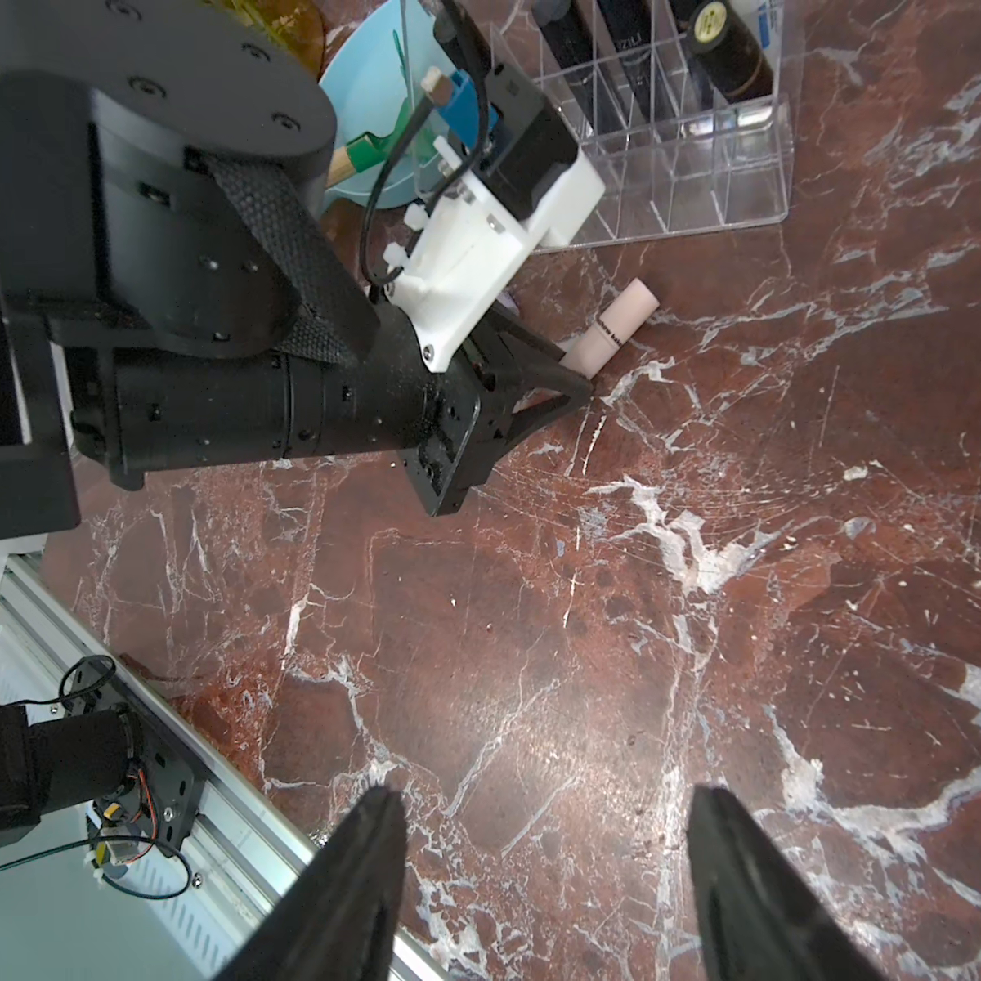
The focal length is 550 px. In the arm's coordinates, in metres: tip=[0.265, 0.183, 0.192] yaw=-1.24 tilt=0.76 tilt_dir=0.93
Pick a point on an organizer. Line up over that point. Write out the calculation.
Organizer: pixel (695, 165)
Going straight down, the gripper lands at: (732, 665)
Offset right in the picture ≈ -0.009 m
Offset up in the picture ≈ 0.238 m
Picture right, in the arm's axes = (cos(yaw), sin(yaw)) = (cos(-1.24), sin(-1.24)) = (0.325, -0.946)
Picture up, in the arm's axes = (-sin(yaw), cos(yaw)) = (0.946, 0.325)
Move = offset right × picture right + offset up × picture up = -0.009 × (0.325, -0.946) + 0.238 × (0.946, 0.325) = (0.222, 0.086) m
Goal = tip + move = (0.265, 0.183) + (0.222, 0.086) = (0.487, 0.269) m
Distance to move = √(0.222² + 0.086²) = 0.238 m
Lined up before moving (within 0.02 m)? 0.238 ≥ 0.02, so no
